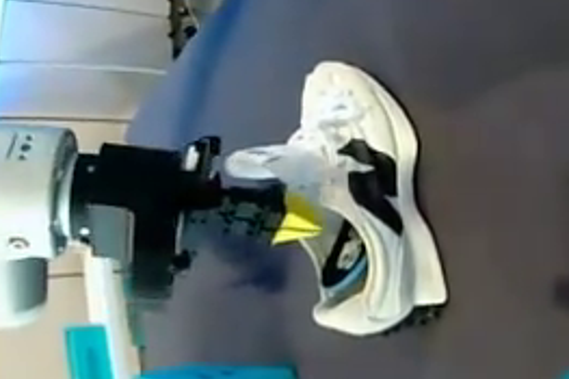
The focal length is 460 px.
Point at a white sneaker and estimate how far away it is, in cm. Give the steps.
Pixel: (349, 157)
Opposite edges: (301, 118), (416, 309)
Apparent size = sqrt((416 - 301)^2 + (309 - 118)^2) = 223 px
Physical size: about 20.9 cm
Distance = focal length * physical size / apparent size = 460 * 20.9 / 223 = 43.1 cm
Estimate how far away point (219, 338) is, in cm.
79.6
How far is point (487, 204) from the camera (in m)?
0.38
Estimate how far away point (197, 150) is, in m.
0.30
